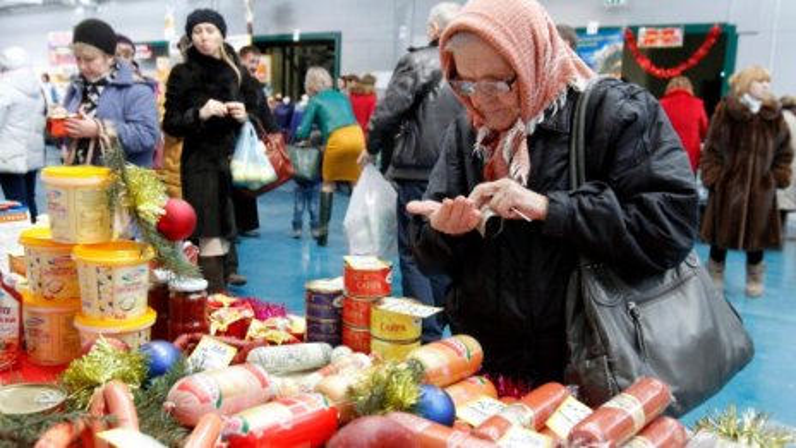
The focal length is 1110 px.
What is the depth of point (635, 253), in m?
1.80
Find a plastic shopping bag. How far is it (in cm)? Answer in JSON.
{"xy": [371, 215], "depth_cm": 383.1}
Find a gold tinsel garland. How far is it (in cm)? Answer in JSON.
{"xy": [143, 206], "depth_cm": 183.1}
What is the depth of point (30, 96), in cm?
513.6
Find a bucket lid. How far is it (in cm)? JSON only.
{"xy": [114, 253], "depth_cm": 182.3}
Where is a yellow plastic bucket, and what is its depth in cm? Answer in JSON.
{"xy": [114, 278], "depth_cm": 181.4}
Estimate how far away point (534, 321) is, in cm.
190.0
